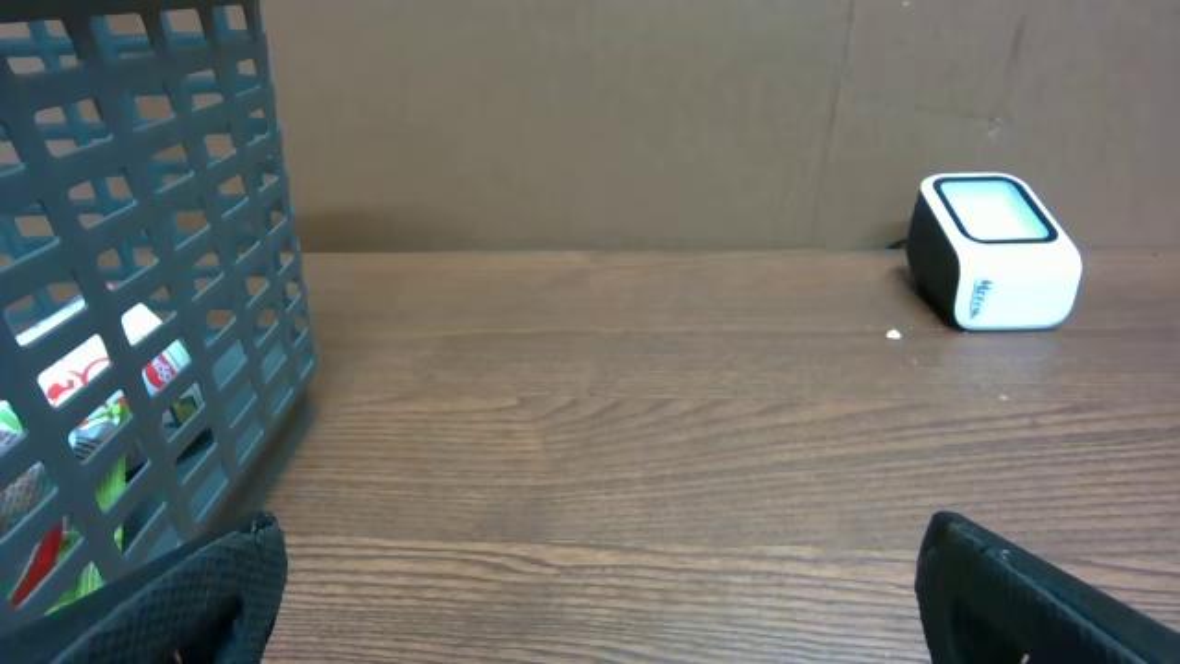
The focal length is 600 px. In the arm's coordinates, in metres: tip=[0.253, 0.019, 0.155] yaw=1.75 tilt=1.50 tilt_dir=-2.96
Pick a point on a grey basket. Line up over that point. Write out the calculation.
Grey basket: pixel (144, 200)
Going straight down, the gripper lands: below the image
Error right in the image ≈ -0.169 m
Error up in the image ≈ 0.155 m
Image right, in the arm's axes = (cos(yaw), sin(yaw)) = (cos(1.75), sin(1.75)) = (-0.178, 0.984)
Image up, in the arm's axes = (-sin(yaw), cos(yaw)) = (-0.984, -0.178)
Move = error right * image right + error up * image up = -0.169 * (-0.178, 0.984) + 0.155 * (-0.984, -0.178) = (-0.122, -0.194) m
Target = tip + move = (0.253, 0.019) + (-0.122, -0.194) = (0.131, -0.175) m
Distance to move = sqrt((-0.122)^2 + (-0.194)^2) = 0.229 m
Lined up before the move (within 0.02 m)? 0.229 >= 0.02, so no
